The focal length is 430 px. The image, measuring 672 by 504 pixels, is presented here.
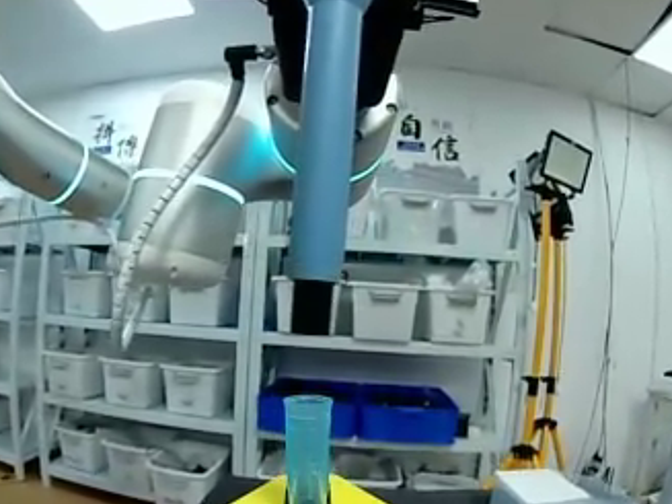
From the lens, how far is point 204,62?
2.599 meters

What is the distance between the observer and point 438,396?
2.041 meters

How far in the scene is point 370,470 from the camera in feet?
6.359

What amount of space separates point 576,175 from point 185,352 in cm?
214.2

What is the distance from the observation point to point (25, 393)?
2.019 metres

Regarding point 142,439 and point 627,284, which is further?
point 627,284

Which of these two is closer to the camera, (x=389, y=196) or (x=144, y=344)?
(x=389, y=196)

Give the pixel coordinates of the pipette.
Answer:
(338, 91)

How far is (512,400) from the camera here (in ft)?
5.544

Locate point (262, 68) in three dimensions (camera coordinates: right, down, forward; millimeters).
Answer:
(-455, -1197, 2610)

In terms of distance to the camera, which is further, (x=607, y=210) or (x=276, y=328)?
(x=607, y=210)

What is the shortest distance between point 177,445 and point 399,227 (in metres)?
1.502

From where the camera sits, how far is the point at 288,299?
1.777 m

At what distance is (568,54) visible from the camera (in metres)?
2.134

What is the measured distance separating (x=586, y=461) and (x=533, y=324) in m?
1.163

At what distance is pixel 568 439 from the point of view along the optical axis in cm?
213.0

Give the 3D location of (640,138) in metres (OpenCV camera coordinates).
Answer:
(2.153, -0.898, 2.468)

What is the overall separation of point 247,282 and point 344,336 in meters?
0.476
